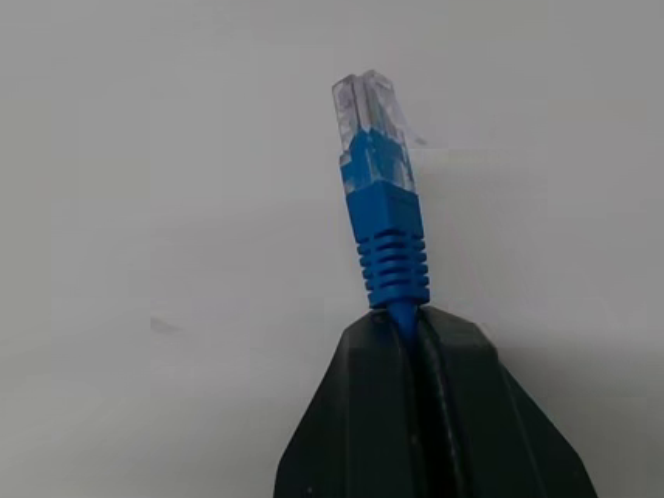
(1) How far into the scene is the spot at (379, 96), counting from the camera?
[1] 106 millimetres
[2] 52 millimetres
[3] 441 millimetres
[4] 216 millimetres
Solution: 1
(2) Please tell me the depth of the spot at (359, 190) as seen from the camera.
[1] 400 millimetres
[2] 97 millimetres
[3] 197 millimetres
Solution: 2
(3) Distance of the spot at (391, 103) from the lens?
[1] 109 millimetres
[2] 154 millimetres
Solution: 1
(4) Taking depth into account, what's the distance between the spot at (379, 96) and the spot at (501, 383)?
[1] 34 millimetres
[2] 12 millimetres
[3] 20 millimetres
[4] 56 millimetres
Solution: 4
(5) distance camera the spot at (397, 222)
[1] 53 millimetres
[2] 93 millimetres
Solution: 2
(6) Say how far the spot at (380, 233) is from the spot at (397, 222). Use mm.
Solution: 3 millimetres
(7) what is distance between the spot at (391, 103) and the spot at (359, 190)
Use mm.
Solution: 21 millimetres
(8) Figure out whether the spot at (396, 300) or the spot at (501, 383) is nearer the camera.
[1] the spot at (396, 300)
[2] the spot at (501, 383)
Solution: 2
